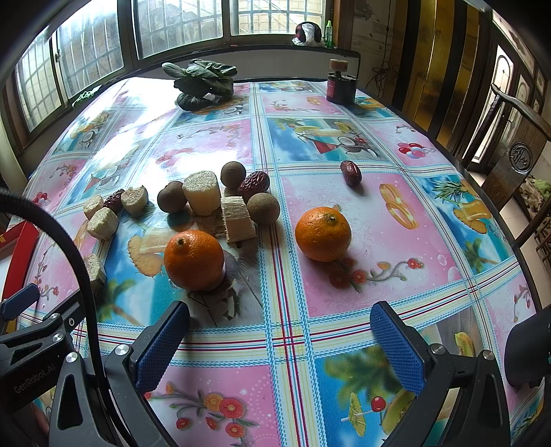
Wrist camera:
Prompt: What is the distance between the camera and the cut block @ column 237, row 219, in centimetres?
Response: 12.4 centimetres.

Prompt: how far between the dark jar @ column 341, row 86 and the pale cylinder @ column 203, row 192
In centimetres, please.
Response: 34.8 centimetres.

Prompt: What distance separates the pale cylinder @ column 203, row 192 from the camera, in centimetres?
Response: 13.7 centimetres.

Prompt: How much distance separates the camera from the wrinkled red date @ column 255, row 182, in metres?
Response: 0.154 metres.

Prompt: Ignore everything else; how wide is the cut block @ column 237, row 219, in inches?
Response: 0.6 inches.

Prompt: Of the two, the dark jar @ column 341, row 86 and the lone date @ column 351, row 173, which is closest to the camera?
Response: The lone date.

